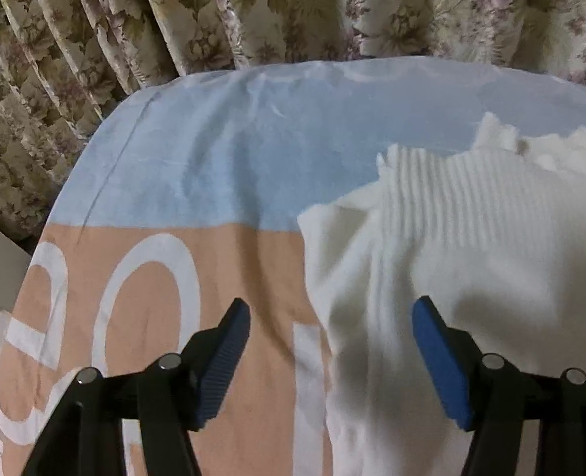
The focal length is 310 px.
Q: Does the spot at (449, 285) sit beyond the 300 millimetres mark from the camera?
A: Nope.
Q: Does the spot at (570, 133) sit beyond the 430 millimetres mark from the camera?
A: Nope.
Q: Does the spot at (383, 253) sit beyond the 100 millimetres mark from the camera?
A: Yep.
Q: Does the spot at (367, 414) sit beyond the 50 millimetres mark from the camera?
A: Yep.
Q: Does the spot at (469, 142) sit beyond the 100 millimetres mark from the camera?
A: Yep.
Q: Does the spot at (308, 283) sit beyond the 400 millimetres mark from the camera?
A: Nope.
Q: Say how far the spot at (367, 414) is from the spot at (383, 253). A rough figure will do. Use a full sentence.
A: As the crow flies, the spot at (367, 414) to the spot at (383, 253) is 85 millimetres.
